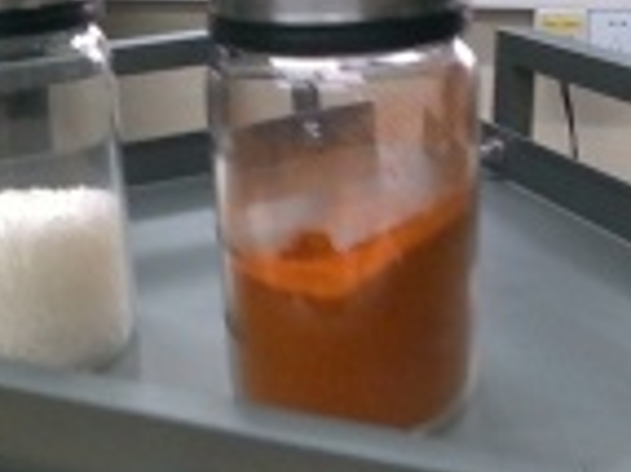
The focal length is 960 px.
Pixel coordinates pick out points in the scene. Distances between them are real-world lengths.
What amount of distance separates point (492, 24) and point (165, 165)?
127.7 centimetres

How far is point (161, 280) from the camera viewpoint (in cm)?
31.4

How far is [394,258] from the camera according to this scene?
210 millimetres

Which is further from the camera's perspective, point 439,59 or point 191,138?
point 191,138

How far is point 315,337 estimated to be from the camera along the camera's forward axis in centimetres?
21.5

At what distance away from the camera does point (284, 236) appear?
210 millimetres

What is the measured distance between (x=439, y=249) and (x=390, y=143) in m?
0.028

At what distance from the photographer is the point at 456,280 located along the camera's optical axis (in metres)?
0.223

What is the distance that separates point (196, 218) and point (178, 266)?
4.1 cm

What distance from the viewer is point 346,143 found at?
0.201 metres

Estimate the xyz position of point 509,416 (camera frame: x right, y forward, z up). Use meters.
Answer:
(0.049, 0.244, -0.045)

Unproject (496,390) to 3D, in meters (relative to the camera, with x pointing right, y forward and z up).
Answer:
(0.048, 0.255, -0.040)

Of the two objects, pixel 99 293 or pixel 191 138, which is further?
pixel 191 138

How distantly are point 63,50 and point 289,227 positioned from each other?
0.257 ft

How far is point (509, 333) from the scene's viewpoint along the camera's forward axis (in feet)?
0.928

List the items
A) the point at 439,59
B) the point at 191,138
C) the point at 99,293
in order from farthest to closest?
the point at 191,138, the point at 99,293, the point at 439,59

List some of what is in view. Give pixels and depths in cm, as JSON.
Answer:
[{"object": "orange jar", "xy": [346, 187], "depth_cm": 20.4}, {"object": "white jar", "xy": [2, 156], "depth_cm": 23.5}]

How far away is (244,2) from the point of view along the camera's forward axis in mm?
198
